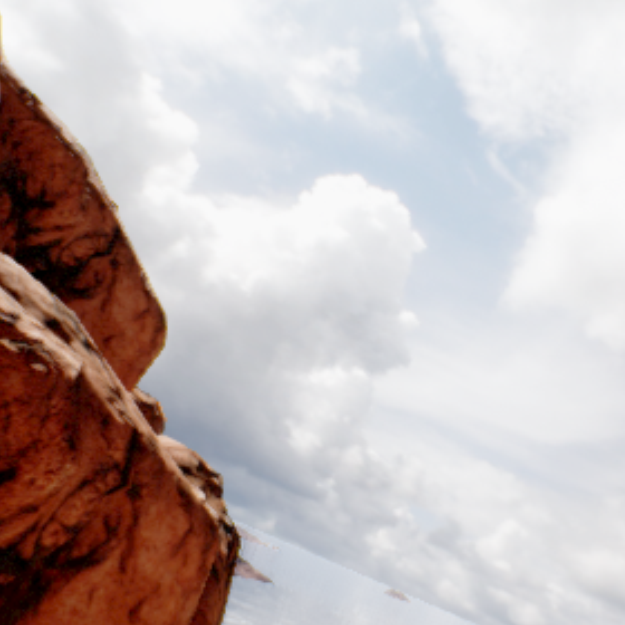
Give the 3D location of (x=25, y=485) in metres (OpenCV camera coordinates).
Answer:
(-5.63, 3.54, 14.85)

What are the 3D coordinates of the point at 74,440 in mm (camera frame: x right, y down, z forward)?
(-5241, 2978, 16667)

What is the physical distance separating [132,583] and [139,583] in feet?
0.92

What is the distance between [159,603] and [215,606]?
11.1m

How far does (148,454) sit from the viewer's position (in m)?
21.1

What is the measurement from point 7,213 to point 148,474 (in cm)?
1173

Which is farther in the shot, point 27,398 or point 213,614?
point 213,614

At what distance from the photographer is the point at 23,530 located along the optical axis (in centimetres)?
1501

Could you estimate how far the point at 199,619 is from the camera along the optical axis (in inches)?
1166

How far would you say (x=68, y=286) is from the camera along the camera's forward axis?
3209 cm

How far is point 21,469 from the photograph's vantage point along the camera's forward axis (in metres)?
14.7

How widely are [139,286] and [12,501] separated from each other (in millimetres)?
22125

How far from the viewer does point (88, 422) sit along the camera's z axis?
17336 mm

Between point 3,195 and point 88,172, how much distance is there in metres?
3.99

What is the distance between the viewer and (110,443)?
1778 centimetres

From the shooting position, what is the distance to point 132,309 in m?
35.8

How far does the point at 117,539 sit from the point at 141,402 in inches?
1521

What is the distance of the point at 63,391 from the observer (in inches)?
622

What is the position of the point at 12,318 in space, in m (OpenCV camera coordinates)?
(-6.16, 0.21, 15.81)
